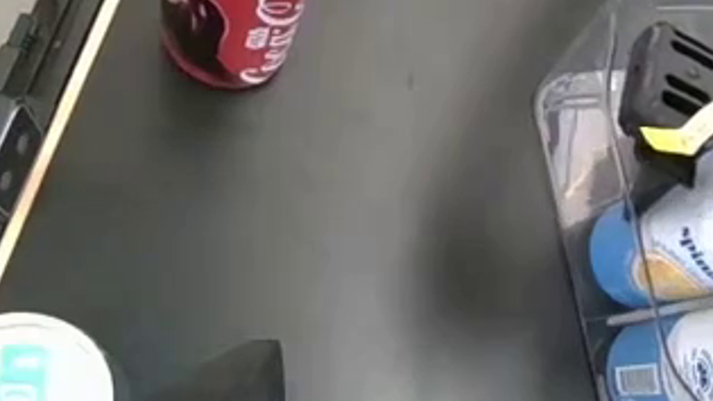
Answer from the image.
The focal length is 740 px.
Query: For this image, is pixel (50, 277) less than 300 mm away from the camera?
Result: nope
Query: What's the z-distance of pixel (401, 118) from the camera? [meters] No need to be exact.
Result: That's 0.43 m.
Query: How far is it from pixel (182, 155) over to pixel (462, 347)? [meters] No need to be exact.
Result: About 0.18 m, straight-line.
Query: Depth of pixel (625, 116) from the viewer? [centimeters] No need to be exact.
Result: The camera is 28 cm from pixel (625, 116).
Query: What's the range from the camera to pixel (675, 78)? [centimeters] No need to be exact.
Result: I'd estimate 29 cm.
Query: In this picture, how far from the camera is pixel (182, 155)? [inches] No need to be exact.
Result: Close to 16 in.
